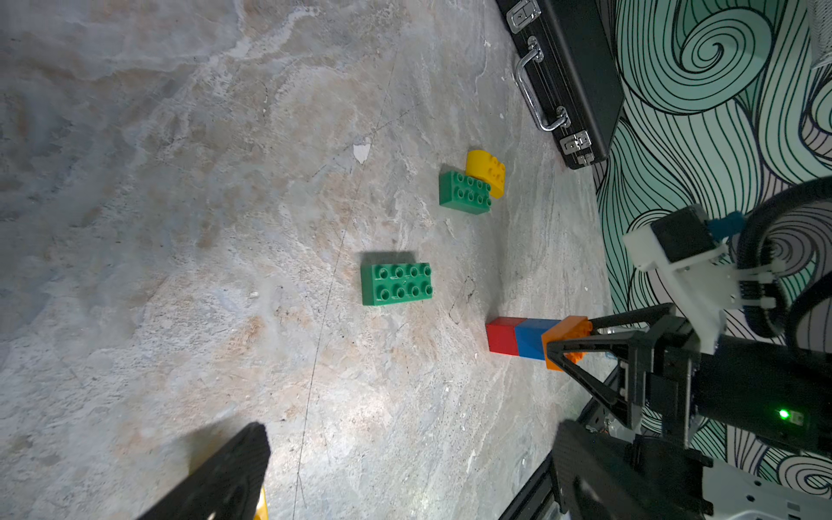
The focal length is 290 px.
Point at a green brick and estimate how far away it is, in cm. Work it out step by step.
Position in the image: (400, 282)
Edges: (395, 264), (398, 302)
Size in pixels = √((398 - 395)² + (302 - 264)²) = 38 px
Actual size ≈ 3.1 cm
Distance = focal length · actual size / size in pixels = 290 · 3.1 / 38 = 23.7 cm
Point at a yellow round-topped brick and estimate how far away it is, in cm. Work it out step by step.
Position in the image: (483, 167)
Edges: (468, 154), (504, 186)
Size in pixels = √((504 - 468)² + (186 - 154)²) = 48 px
Actual size ≈ 5.8 cm
Distance = focal length · actual size / size in pixels = 290 · 5.8 / 48 = 35.0 cm
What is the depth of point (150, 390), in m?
0.16
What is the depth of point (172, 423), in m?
0.17
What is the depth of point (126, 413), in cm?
15.6
